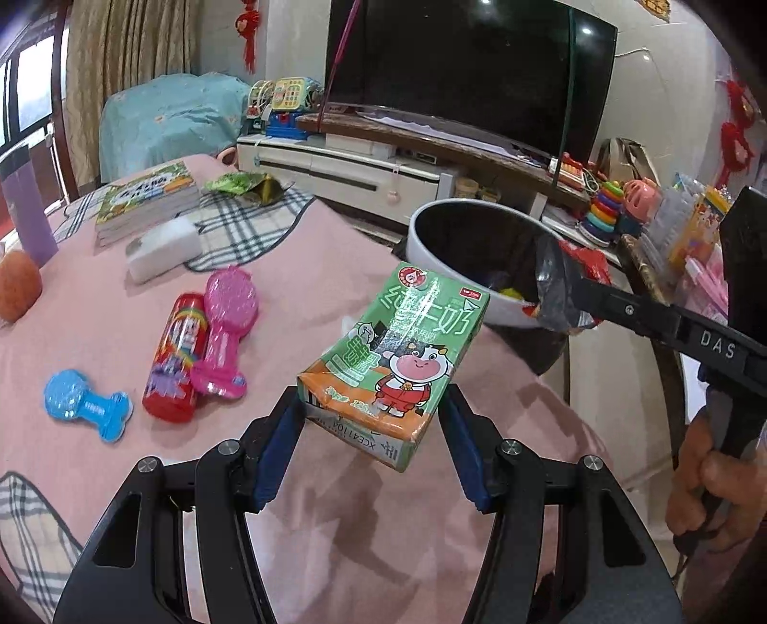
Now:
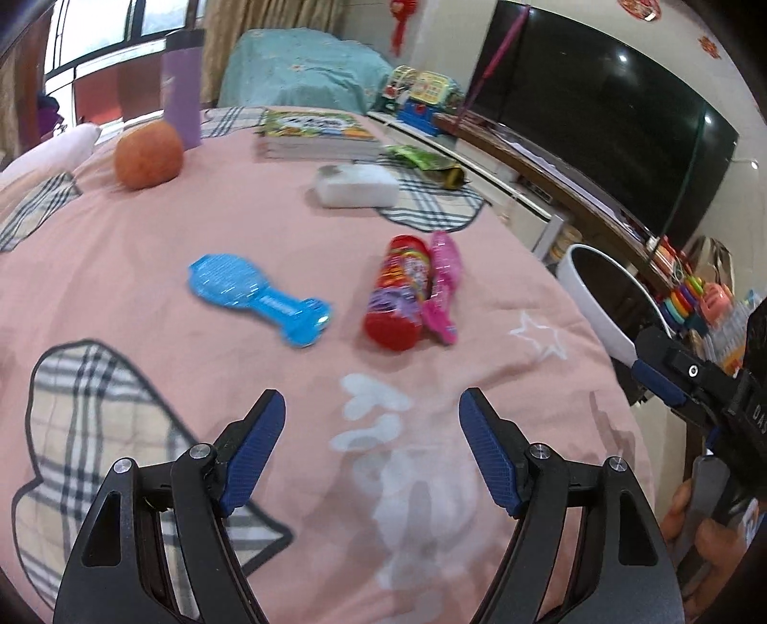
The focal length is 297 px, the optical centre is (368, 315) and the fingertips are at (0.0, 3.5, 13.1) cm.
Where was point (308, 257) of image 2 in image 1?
[120, 347]
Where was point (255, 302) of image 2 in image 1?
[81, 410]
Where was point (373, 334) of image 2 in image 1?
[157, 415]
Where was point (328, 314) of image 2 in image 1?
[129, 403]
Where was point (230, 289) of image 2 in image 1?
[65, 404]
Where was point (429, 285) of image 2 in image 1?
[202, 344]
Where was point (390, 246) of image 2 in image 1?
[172, 312]
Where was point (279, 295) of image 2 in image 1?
[95, 398]
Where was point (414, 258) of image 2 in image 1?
[183, 320]
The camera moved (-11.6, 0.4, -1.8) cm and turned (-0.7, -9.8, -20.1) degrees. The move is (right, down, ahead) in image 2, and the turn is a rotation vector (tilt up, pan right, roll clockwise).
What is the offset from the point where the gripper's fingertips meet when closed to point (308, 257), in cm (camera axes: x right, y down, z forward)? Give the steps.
Same point in image 1: (120, 347)
Lens distortion: too large to triangulate
Depth by eye: about 22.0 cm
Right of the camera: about -4.6 cm
Down from the camera: about -4.4 cm
From the fingertips = (right, down, depth) - fingertips = (-4.6, -4.4, 22.0) - (0.0, 3.5, 13.1) = (-4.6, -7.9, 8.9) cm
Would the fingertips close on that exact spot? no
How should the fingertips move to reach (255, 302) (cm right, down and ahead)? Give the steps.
Same point in image 1: (81, 410)
Lens distortion: too large to triangulate
Depth by eye: about 17.4 cm
Right of the camera: about -7.0 cm
Down from the camera: about -0.8 cm
From the fingertips = (right, down, depth) - fingertips = (-7.0, -0.8, 17.4) - (0.0, 3.5, 13.1) = (-7.0, -4.3, 4.3) cm
Would the fingertips close on that exact spot? no
